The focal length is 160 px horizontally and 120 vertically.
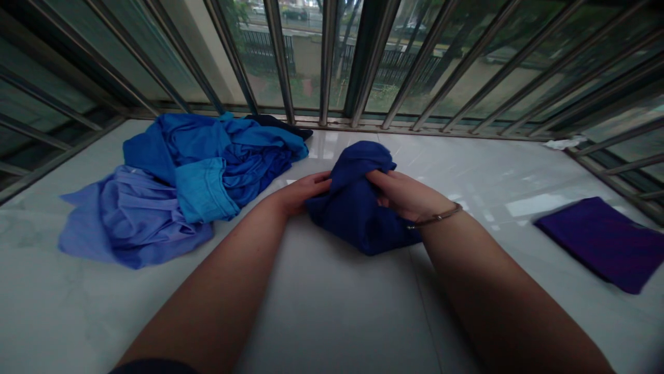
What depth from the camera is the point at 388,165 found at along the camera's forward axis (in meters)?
0.269

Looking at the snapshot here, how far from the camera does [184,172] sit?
0.890 ft

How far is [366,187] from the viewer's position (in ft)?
0.788

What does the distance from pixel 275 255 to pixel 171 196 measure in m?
0.242

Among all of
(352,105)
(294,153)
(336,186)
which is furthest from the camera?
(352,105)

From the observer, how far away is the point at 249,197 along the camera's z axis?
325mm

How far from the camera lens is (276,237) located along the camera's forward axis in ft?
0.865

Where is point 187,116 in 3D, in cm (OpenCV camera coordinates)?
(-30.2, -18.4, 34.6)

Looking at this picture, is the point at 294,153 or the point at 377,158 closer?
the point at 377,158

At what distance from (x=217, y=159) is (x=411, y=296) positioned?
46.1cm

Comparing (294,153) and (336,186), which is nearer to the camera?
(336,186)

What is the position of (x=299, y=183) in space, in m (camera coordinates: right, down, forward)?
(-0.050, 0.003, 0.293)

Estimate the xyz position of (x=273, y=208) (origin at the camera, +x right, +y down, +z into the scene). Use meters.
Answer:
(-0.086, 0.057, 0.259)

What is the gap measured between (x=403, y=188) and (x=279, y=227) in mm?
211

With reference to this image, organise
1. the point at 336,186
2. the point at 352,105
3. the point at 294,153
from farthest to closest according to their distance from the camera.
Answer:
the point at 352,105, the point at 294,153, the point at 336,186

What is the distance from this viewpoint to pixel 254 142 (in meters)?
0.335

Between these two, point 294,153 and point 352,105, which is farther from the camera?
point 352,105

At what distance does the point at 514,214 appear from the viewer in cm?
75.7

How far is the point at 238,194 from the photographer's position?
0.305m

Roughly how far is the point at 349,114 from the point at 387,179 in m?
0.413

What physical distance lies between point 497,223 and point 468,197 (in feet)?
0.611

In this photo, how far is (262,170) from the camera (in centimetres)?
35.5

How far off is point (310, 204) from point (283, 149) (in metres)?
0.197
